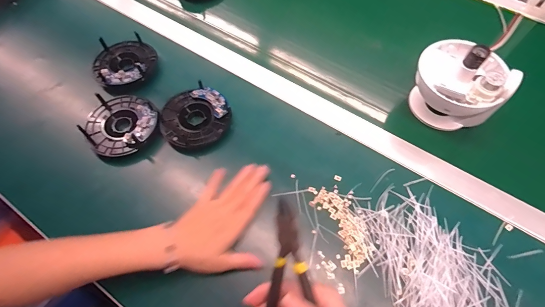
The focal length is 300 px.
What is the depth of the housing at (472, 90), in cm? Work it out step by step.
Endpoints: (414, 79), (523, 79)
Physical span ≈ 15.7 cm
Apparent span = 523 - 414 = 109 px
Depth = focal length * physical span / apparent span = 300 * 15.7 / 109 = 43.2 cm
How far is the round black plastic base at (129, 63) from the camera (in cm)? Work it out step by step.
Endpoints: (94, 59), (158, 59)
Physical span ≈ 10.3 cm
Apparent span = 158 - 94 = 64 px
Depth = focal length * physical span / apparent span = 300 * 10.3 / 64 = 48.3 cm
